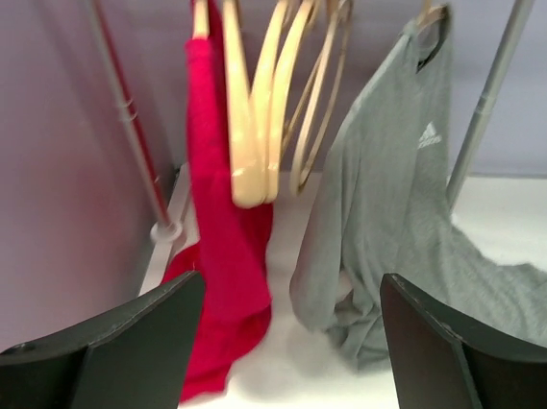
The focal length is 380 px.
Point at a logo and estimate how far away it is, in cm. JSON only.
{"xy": [430, 138], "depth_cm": 58.8}
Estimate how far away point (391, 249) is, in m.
0.597
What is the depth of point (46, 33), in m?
0.415
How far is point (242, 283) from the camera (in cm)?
39.2
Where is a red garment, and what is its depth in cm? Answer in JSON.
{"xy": [227, 254], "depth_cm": 36.7}
